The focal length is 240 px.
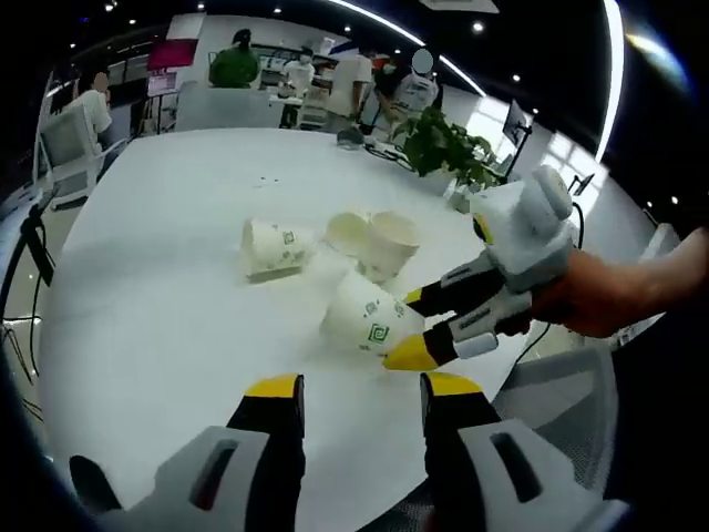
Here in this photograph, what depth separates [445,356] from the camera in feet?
0.529

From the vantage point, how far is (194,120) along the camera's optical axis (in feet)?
2.166

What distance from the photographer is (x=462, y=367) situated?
0.291 m

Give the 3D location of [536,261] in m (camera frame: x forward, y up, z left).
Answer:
(0.122, 0.004, -0.115)

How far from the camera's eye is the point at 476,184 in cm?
74.7

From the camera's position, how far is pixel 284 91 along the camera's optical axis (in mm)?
2662

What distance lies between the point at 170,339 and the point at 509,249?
1.064 ft

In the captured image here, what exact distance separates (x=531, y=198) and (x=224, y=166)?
25.04 inches

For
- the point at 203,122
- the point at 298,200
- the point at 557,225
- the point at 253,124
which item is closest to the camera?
the point at 557,225

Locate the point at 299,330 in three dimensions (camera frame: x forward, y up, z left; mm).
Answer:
(261, -75, 71)

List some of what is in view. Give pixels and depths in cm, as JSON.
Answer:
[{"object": "potted plant", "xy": [449, 144], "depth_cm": 67.8}, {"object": "single cup", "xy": [271, 246], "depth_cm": 25.8}, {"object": "white table", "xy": [166, 310], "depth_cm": 20.5}]

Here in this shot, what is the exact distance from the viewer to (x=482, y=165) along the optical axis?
69.9cm

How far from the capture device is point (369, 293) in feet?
0.692

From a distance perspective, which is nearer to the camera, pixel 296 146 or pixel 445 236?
pixel 445 236

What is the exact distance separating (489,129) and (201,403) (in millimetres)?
6255

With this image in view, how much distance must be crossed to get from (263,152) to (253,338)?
62.8 centimetres

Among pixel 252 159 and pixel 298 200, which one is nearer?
pixel 298 200

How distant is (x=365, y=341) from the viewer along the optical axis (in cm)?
20.3
